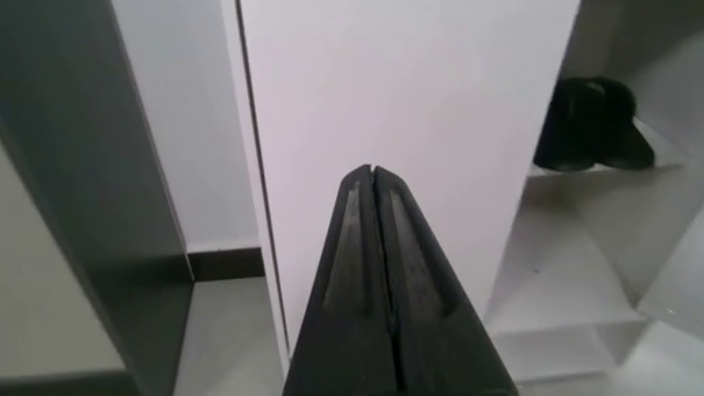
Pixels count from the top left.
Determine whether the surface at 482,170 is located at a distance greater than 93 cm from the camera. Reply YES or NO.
NO
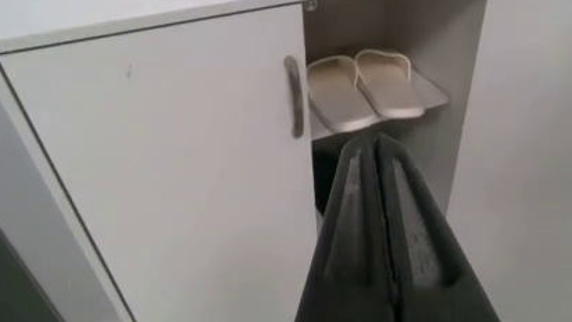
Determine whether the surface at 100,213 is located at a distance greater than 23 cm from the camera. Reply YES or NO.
YES
